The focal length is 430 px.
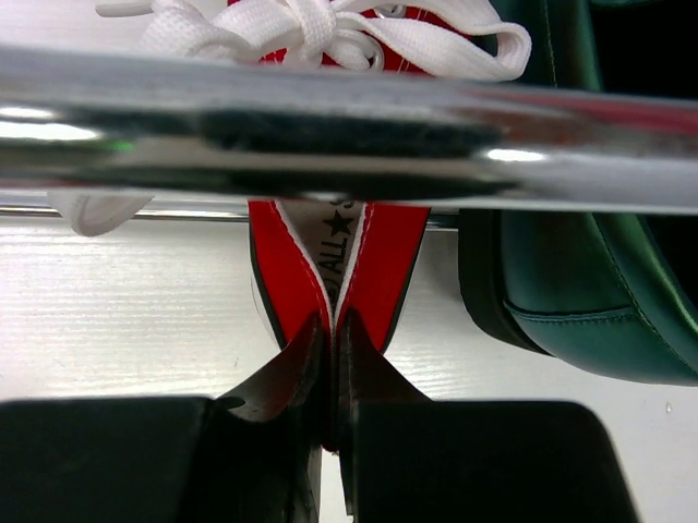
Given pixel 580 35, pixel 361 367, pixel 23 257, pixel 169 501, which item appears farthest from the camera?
pixel 23 257

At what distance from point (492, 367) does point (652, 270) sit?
0.141 metres

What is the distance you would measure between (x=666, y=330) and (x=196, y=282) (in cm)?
18.6

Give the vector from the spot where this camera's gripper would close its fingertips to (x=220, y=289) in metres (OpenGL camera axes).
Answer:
(-0.059, 0.007, -0.063)

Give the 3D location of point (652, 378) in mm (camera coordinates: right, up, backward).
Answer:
(91, -34, -128)

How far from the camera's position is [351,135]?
0.232 ft

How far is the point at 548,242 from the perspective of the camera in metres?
0.133

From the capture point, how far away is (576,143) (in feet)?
0.250

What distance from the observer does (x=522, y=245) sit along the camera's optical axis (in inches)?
5.74

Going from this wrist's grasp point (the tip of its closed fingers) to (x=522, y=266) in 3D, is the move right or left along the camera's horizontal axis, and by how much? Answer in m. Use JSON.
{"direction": "right", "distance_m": 0.064}

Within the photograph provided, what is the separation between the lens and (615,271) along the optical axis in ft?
0.373

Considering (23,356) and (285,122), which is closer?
(285,122)

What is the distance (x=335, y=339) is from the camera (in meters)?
0.118

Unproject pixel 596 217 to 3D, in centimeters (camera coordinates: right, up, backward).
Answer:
(6.6, 1.3, -11.5)

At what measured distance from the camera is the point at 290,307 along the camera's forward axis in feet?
0.462

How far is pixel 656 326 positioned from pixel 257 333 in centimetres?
16.6

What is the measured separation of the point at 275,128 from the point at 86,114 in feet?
0.094

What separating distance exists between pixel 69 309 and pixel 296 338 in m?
0.149

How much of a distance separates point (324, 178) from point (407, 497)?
55 millimetres

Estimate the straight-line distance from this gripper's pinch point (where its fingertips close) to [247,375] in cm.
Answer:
9.1

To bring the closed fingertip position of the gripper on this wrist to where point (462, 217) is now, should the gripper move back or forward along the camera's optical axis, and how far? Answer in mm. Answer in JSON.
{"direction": "forward", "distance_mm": 38}

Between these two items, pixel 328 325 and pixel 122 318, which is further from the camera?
pixel 122 318

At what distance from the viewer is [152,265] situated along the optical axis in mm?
207

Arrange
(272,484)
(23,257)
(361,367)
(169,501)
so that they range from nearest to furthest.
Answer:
(169,501), (272,484), (361,367), (23,257)

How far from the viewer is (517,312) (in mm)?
152

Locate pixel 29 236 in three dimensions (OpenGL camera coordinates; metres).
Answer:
(-0.149, 0.013, -0.198)

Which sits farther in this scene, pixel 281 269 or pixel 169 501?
pixel 281 269
